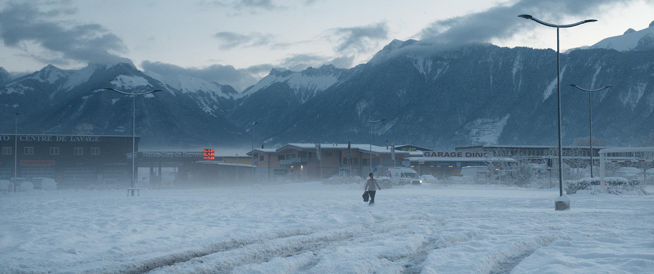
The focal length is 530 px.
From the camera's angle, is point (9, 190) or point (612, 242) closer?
point (612, 242)

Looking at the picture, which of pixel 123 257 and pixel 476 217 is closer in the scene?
pixel 123 257

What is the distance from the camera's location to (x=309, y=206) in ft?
79.4

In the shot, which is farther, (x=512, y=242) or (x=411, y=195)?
(x=411, y=195)

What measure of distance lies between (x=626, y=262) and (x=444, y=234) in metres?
4.97

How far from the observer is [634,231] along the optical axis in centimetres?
1428

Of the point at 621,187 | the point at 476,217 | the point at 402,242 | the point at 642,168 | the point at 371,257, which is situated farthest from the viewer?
the point at 642,168

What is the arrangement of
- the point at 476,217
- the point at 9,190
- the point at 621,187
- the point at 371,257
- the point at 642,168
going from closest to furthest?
the point at 371,257 → the point at 476,217 → the point at 621,187 → the point at 9,190 → the point at 642,168

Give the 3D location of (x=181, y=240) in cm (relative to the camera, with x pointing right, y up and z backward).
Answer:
(-358, -255, -1312)

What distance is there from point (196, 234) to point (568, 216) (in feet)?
41.7

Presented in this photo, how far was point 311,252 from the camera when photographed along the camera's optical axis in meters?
11.6

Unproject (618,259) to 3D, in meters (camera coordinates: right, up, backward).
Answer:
(5.47, -2.29, -10.01)

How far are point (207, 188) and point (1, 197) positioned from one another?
26.4m

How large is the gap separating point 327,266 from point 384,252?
2000 millimetres

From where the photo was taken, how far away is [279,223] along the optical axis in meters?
17.1

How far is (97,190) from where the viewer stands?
53.8 meters

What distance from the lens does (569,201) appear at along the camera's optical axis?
21.6m

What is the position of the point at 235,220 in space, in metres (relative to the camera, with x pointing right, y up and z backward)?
(-3.04, -2.79, -17.80)

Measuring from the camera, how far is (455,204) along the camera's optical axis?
84.2 feet

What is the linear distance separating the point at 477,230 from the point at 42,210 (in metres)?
16.2

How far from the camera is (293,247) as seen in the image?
1224 centimetres

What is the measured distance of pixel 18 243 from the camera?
483 inches

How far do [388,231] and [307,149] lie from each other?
64101 millimetres
